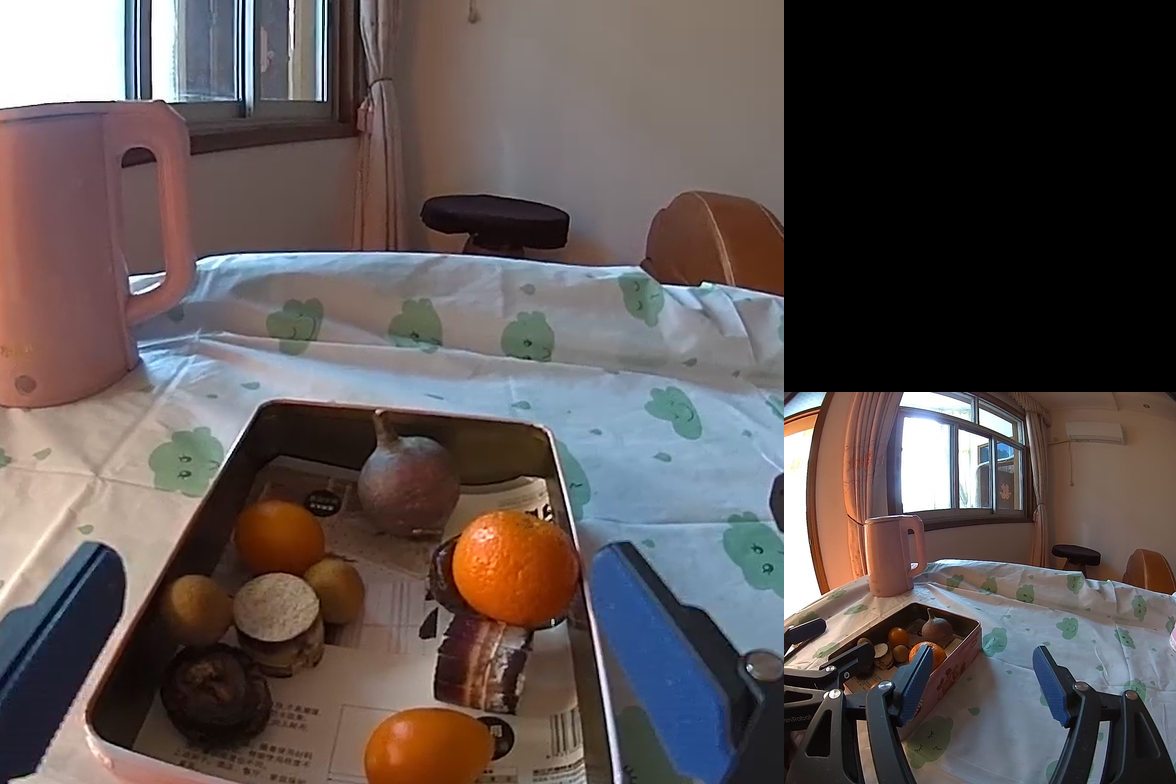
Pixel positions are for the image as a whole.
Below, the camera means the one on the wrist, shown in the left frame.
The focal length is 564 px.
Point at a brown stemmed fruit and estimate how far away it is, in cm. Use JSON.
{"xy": [407, 482], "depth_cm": 24.2}
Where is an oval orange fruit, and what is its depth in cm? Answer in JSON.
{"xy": [425, 756], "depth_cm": 13.6}
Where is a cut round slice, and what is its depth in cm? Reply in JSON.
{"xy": [278, 609], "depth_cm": 18.6}
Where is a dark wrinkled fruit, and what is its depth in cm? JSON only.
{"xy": [215, 687], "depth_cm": 16.0}
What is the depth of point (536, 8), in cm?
200.0
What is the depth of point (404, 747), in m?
0.139
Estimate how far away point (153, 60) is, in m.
1.312
